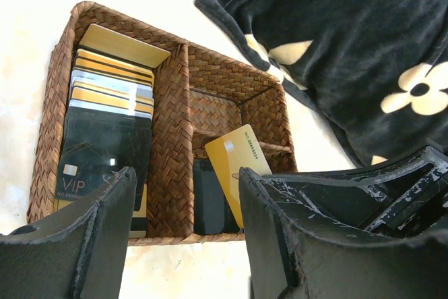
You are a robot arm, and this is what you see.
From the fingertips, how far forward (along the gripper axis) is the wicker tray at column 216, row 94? 8.8 inches
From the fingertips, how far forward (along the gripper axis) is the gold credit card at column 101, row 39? 6.5 inches
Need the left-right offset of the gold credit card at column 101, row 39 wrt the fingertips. 3.2 inches to the left
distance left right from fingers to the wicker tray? 1.6 inches to the right
